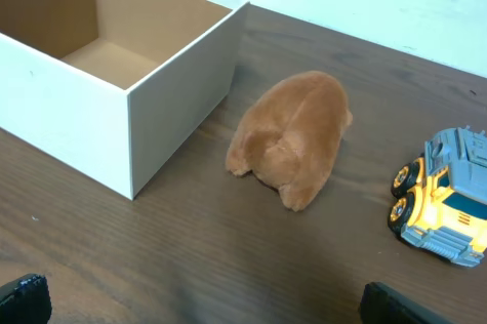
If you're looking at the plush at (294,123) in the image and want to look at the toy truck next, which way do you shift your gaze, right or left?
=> right
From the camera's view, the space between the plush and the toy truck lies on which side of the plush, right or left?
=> right
